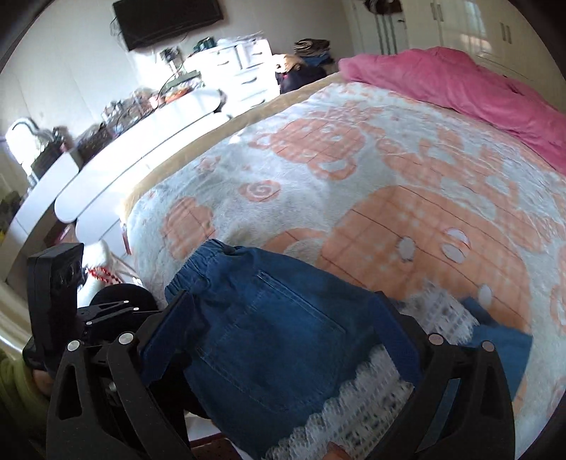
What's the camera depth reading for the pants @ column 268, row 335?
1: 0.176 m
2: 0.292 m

1

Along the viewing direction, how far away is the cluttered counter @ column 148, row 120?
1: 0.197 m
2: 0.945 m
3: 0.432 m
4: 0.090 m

2

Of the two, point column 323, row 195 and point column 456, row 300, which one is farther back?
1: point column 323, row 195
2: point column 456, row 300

1

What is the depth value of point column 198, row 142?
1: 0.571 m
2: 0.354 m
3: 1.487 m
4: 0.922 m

1

